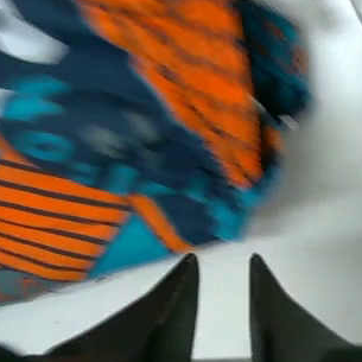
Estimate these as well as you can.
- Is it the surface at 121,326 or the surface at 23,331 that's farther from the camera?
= surface at 23,331
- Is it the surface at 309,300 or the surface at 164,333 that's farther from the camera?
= surface at 309,300
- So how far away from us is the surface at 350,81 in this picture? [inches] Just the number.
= 8.7
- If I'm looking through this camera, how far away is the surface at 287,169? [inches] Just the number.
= 9.7
